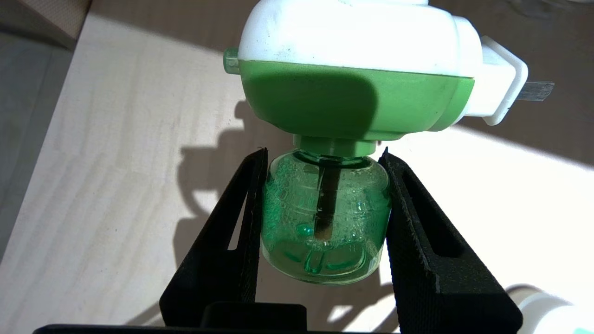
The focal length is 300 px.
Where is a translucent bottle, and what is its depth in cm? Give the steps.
Position in the image: (326, 197)
Edges: (318, 283), (332, 156)
Size in pixels = sqrt((332 - 318)^2 + (283 - 156)^2) = 128 px
Actual size ≈ 4.5 cm
Distance = focal length * actual size / size in pixels = 300 * 4.5 / 128 = 10.5 cm
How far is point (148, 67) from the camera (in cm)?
17.5
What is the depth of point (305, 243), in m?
0.103
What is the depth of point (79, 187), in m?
0.167
